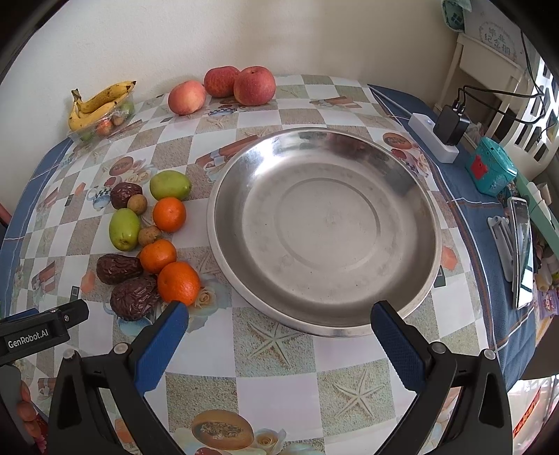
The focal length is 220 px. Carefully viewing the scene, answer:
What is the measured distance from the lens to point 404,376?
0.064 m

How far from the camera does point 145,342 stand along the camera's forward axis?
0.219 ft

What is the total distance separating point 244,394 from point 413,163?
1.139 feet

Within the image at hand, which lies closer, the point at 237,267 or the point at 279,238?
the point at 237,267

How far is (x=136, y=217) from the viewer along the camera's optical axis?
19.4 centimetres

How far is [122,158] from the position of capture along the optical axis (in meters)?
0.274

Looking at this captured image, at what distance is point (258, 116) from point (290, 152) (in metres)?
0.116

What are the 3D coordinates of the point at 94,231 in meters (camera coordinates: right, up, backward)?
(-0.252, 0.012, -0.214)

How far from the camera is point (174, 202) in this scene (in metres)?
0.197

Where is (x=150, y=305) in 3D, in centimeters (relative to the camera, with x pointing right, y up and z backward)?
(-11.7, -5.9, -16.4)

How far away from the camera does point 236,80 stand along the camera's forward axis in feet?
0.964

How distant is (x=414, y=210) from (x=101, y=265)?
343mm

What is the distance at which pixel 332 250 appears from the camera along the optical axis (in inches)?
7.99

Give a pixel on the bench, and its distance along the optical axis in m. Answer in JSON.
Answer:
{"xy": [280, 392], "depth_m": 0.143}

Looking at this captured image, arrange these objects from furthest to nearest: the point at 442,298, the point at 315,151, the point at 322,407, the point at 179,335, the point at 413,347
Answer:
1. the point at 315,151
2. the point at 442,298
3. the point at 322,407
4. the point at 179,335
5. the point at 413,347

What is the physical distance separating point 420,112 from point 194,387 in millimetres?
639

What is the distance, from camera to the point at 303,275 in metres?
0.191

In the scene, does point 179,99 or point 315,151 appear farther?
point 179,99
